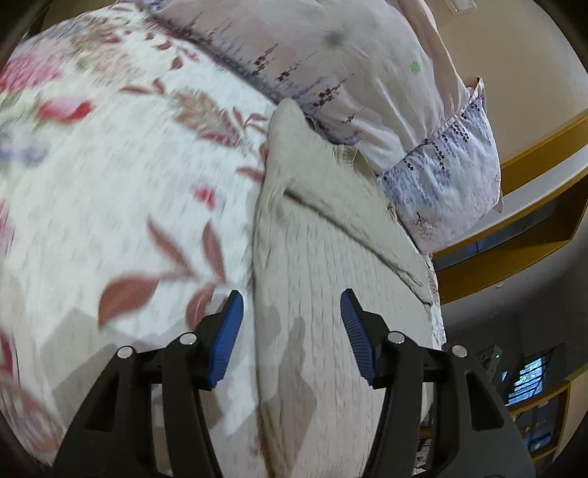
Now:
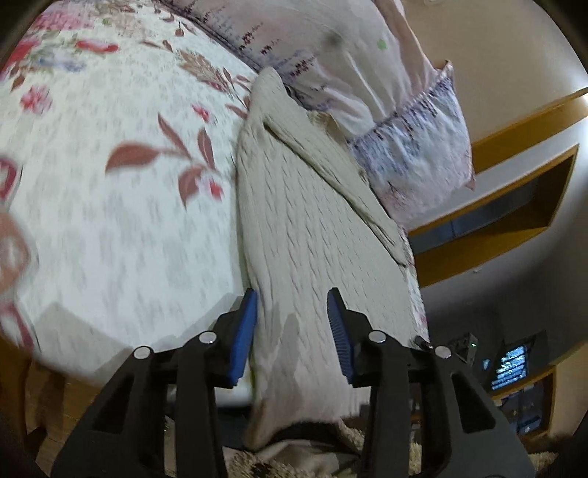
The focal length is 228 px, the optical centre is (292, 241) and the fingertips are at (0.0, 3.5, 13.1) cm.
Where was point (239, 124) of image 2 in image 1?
[255, 193]
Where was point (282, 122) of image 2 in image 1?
[305, 179]
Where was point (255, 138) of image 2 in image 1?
[274, 221]
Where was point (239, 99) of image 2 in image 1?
[253, 153]
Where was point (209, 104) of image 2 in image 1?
[214, 176]
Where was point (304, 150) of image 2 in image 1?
[331, 212]
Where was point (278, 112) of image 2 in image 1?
[300, 164]
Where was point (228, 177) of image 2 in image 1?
[244, 285]
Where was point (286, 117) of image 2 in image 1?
[310, 167]
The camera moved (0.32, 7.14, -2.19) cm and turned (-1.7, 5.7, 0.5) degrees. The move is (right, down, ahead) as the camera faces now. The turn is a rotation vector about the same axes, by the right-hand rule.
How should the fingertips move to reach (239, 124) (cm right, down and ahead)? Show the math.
Match in image 1: (255, 193)
Lens distortion: too large to triangulate
Depth ≈ 19.3 cm
Right of the camera ≈ -5.1 cm
Down from the camera ≈ -11.3 cm
From the fingertips = (right, down, depth) - fingertips = (-5.1, -11.3, 19.3) - (0.0, 3.5, 13.1) = (-5.1, -14.8, 6.2) cm
Would closing now pinch that exact spot? no
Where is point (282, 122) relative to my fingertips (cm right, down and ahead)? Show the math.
Match in image 1: (305, 179)
Lens distortion: too large to triangulate
Depth ≈ 24.4 cm
Right of the camera ≈ -1.3 cm
Down from the camera ≈ -14.1 cm
From the fingertips = (right, down, depth) - fingertips = (-1.3, -14.1, 24.4) - (0.0, 3.5, 13.1) = (-1.3, -17.6, 11.3) cm
Would closing now pinch that exact spot? no
